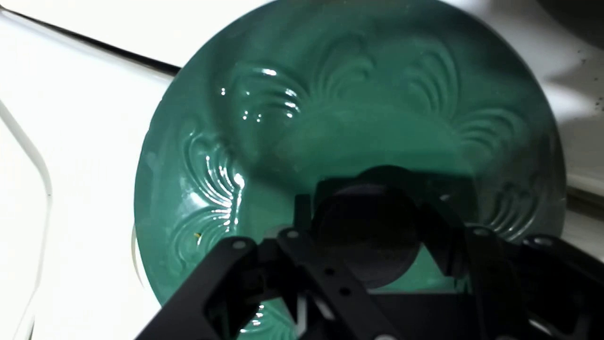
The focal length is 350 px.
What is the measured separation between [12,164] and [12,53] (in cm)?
7.5

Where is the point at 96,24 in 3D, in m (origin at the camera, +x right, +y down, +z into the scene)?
(-0.119, -0.085, 0.199)

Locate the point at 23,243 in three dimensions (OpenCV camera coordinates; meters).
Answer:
(-0.198, 0.051, 0.245)

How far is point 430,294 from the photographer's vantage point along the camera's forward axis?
0.096 metres

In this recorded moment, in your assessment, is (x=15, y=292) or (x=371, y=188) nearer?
(x=371, y=188)

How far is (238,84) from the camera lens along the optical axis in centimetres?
16.7

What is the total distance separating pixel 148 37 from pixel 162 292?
0.140 meters

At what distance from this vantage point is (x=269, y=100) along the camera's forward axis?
0.167 metres

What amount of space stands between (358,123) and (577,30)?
126 mm

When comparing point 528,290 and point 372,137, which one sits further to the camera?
point 372,137

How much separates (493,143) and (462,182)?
0.024m

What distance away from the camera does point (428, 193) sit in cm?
16.1

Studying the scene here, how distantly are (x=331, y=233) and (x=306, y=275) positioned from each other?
2.52 inches

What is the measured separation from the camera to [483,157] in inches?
6.68

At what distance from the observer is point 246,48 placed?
0.165 m

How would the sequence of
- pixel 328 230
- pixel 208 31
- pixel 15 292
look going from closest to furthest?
pixel 328 230 → pixel 208 31 → pixel 15 292

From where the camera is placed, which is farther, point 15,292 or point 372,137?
point 15,292

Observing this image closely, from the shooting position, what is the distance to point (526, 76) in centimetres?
16.9

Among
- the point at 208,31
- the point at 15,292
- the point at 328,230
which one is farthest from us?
the point at 15,292

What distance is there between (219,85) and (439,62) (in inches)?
4.15

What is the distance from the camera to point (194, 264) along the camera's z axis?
177 millimetres

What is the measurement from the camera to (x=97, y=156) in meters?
0.212

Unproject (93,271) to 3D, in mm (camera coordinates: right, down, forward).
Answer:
(-142, 67, 233)
